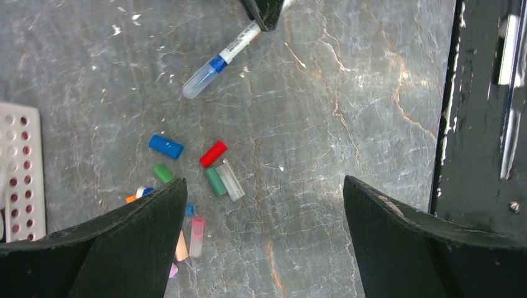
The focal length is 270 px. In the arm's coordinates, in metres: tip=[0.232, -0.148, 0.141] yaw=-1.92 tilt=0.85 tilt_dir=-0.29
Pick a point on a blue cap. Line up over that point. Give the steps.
Blue cap: pixel (163, 145)
Going straight down, the gripper lands at: (274, 162)
Offset right in the image ≈ -0.113 m
Offset up in the image ≈ 0.020 m
Image right, in the arm's axes = (cos(yaw), sin(yaw)) = (cos(-1.92), sin(-1.92)) = (-0.342, -0.940)
Image up, in the arm's axes = (-sin(yaw), cos(yaw)) = (0.940, -0.342)
Move = offset right * image right + offset up * image up = -0.113 * (-0.342, -0.940) + 0.020 * (0.940, -0.342) = (0.057, 0.099) m
Target = tip + move = (0.232, -0.148) + (0.057, 0.099) = (0.289, -0.049) m
Distance to move = sqrt(0.057^2 + 0.099^2) = 0.114 m
Lined up before the move (within 0.02 m)? 0.114 >= 0.02, so no
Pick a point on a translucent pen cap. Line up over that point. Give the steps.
Translucent pen cap: pixel (198, 221)
Going straight down, the gripper lands at: (274, 162)
Offset right in the image ≈ -0.080 m
Offset up in the image ≈ -0.061 m
Image right, in the arm's axes = (cos(yaw), sin(yaw)) = (cos(-1.92), sin(-1.92)) = (-0.342, -0.940)
Image up, in the arm's axes = (-sin(yaw), cos(yaw)) = (0.940, -0.342)
Move = offset right * image right + offset up * image up = -0.080 * (-0.342, -0.940) + (-0.061) * (0.940, -0.342) = (-0.030, 0.096) m
Target = tip + move = (0.232, -0.148) + (-0.030, 0.096) = (0.202, -0.052) m
Distance to move = sqrt((-0.030)^2 + 0.096^2) = 0.101 m
Lined up before the move (within 0.02 m)? 0.101 >= 0.02, so no
